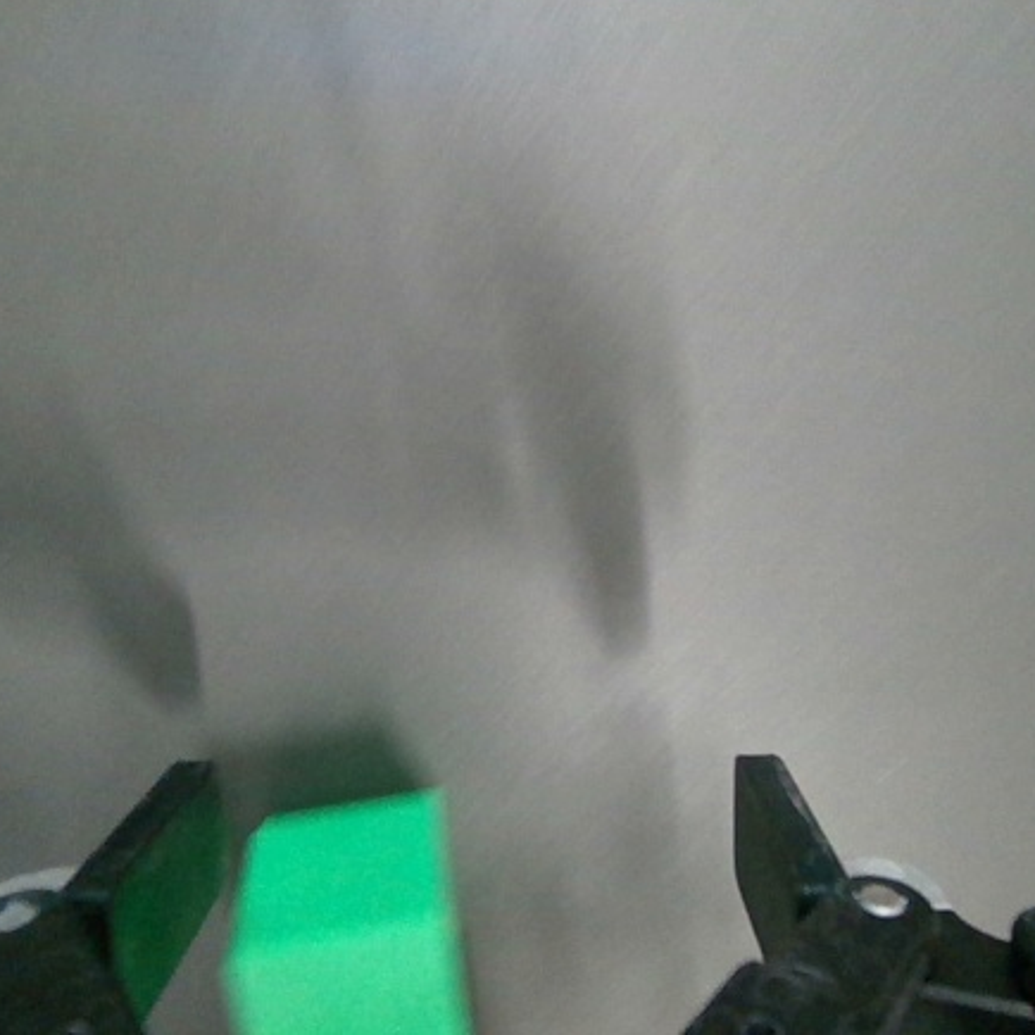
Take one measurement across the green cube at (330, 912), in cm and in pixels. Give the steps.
Real size ~ 3.7 cm
Edges: (234, 912), (455, 912)
Apparent size = 455 - 234 = 221 px
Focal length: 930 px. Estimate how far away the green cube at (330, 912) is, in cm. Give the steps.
Depth = focal length * real size / apparent size = 930 * 3.7 / 221 = 15.6 cm
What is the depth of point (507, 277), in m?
0.163
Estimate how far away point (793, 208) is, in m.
0.167
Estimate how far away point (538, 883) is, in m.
0.193
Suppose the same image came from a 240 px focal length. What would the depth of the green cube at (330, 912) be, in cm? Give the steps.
Depth = focal length * real size / apparent size = 240 * 3.7 / 221 = 4.0 cm
